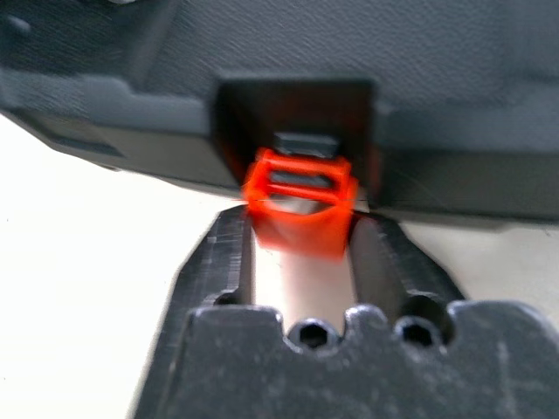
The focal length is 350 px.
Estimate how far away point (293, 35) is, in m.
0.066
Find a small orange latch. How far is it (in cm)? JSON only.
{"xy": [319, 233], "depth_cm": 8.8}
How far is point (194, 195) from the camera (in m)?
0.134
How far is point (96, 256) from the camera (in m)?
0.136
